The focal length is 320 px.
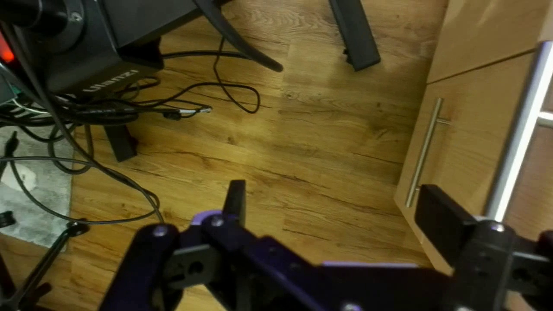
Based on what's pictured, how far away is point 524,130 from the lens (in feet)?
0.82

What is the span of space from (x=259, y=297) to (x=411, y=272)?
0.152ft

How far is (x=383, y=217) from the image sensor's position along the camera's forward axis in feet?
3.00

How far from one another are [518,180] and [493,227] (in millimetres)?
183

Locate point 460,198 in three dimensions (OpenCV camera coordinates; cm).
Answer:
(24.1, 5.5, 41.8)

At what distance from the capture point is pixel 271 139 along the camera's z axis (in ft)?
3.09

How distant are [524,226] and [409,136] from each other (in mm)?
612

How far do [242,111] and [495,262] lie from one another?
88.9cm

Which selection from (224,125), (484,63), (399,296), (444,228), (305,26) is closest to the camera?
(399,296)

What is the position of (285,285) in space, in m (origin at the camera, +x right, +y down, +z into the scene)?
(0.002, 0.032, 0.079)

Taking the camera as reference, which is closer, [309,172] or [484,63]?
[484,63]

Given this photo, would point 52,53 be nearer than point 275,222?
Yes

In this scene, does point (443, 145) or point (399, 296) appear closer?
point (399, 296)

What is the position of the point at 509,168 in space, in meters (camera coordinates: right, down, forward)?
(0.187, 0.009, 0.255)

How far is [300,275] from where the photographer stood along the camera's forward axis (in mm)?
82

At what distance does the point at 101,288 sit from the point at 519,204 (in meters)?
1.28

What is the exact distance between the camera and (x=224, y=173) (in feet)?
3.24

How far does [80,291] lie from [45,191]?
387mm

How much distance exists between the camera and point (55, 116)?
28.4 cm

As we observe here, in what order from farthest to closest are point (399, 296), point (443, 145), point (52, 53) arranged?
point (443, 145), point (52, 53), point (399, 296)

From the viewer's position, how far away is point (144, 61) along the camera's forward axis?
275 millimetres

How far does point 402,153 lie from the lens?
2.880 ft

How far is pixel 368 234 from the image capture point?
0.93 meters
